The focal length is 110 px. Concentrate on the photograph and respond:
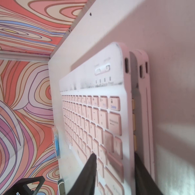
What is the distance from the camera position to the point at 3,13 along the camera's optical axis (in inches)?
11.72

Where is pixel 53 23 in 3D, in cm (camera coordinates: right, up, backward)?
(-11.8, 19.2, -32.3)

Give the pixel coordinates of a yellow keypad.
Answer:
(133, 120)

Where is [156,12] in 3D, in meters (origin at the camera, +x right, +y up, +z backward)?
(0.050, 0.067, -0.085)

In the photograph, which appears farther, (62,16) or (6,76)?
(6,76)

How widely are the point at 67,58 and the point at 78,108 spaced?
0.20 metres

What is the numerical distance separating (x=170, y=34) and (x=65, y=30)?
358mm

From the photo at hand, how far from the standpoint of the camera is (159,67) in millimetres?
88

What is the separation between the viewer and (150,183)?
0.06 m

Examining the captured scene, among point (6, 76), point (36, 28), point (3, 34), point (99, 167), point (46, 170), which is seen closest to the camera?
point (99, 167)

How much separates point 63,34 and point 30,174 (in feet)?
2.50

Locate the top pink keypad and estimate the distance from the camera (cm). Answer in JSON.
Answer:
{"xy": [97, 121], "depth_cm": 11.5}

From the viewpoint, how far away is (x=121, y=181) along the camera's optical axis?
3.25 inches

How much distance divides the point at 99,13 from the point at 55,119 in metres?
0.56

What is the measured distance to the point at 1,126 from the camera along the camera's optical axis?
2.095ft

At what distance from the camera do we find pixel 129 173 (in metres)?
0.07

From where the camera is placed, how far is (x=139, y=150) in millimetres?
87

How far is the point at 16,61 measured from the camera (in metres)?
0.64

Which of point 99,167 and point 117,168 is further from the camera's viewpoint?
point 99,167
